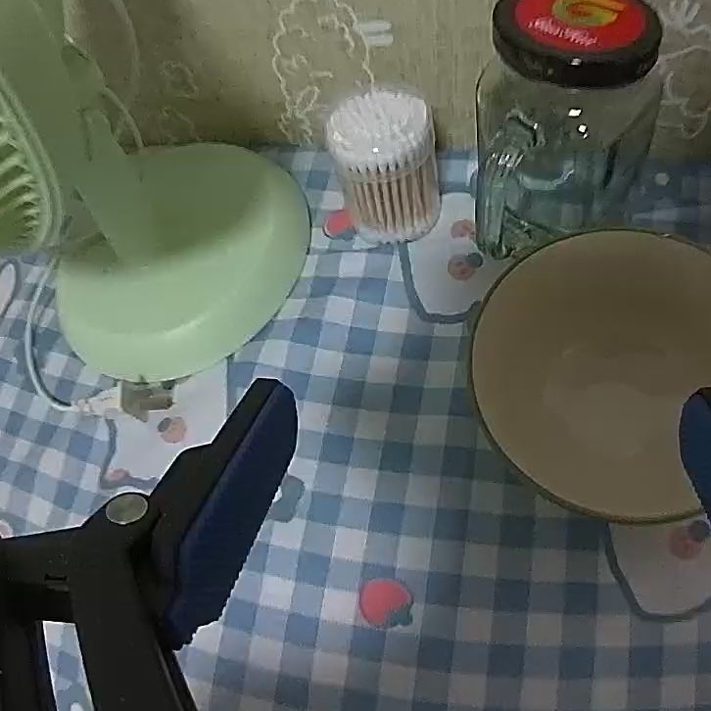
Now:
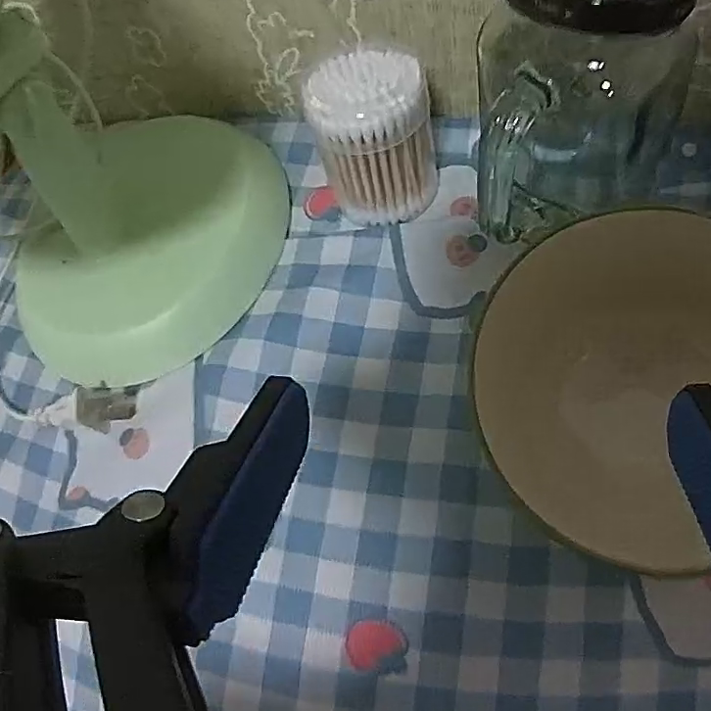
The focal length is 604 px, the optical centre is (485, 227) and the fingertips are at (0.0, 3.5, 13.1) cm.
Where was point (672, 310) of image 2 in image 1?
[639, 315]
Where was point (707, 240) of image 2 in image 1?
[672, 257]
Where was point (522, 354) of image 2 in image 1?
[511, 349]
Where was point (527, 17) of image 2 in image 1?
[517, 72]
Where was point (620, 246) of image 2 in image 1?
[597, 261]
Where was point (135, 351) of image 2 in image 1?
[171, 350]
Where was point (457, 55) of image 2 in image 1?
[459, 97]
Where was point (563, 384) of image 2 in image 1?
[547, 376]
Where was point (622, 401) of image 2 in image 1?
[597, 389]
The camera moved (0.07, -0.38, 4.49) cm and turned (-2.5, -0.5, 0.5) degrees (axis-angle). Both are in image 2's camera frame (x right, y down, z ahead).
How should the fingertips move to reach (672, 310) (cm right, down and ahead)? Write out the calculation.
In image 1: (639, 315)
Lens distortion: too large to triangulate
Estimated depth ≈ 21.2 cm
Right of the camera ≈ 6.8 cm
Down from the camera ≈ 3.0 cm
Offset = (right, down, depth) − fingertips = (6.8, 3.0, 21.2) − (0.0, 3.5, 13.1) = (6.8, -0.5, 8.1) cm
Between the fingers? no
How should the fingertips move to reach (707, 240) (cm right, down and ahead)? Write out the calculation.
In image 1: (672, 257)
Lens distortion: too large to triangulate
Estimated depth ≈ 20.5 cm
Right of the camera ≈ 7.9 cm
Down from the camera ≈ 0.5 cm
Offset = (right, down, depth) − fingertips = (7.9, 0.5, 20.5) − (0.0, 3.5, 13.1) = (7.9, -3.0, 7.4) cm
Between the fingers? no
